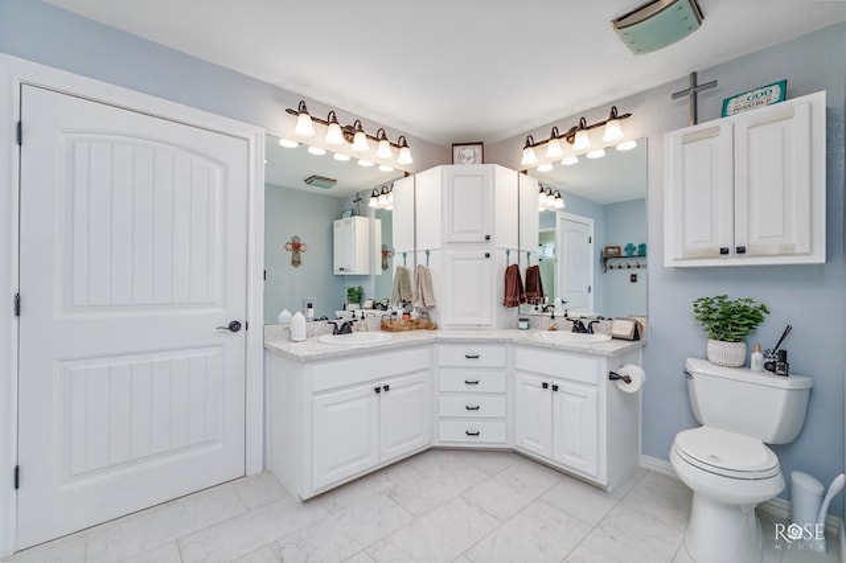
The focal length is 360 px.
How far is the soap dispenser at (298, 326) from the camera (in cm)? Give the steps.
Edges: (298, 311), (298, 342)
Real size ≈ 18.9 cm
Size in pixels = 342 - 311 = 31 px
Distance from the camera = focal length * real size / size in pixels = 360 * 18.9 / 31 = 219.5 cm
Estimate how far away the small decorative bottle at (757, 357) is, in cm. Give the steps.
Edges: (757, 343), (757, 372)
Real size ≈ 14.6 cm
Size in pixels = 372 - 343 = 29 px
Distance from the camera = focal length * real size / size in pixels = 360 * 14.6 / 29 = 181.2 cm
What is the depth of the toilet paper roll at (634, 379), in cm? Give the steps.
Edges: (614, 381), (644, 381)
Real size ≈ 16.9 cm
Size in pixels = 644 - 614 = 30 px
Distance from the camera = focal length * real size / size in pixels = 360 * 16.9 / 30 = 202.8 cm
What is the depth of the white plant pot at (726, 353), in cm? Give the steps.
Edges: (706, 352), (746, 355)
Real size ≈ 21.3 cm
Size in pixels = sqrt((746 - 706)^2 + (355 - 352)^2) = 40 px
Distance from the camera = focal length * real size / size in pixels = 360 * 21.3 / 40 = 191.7 cm
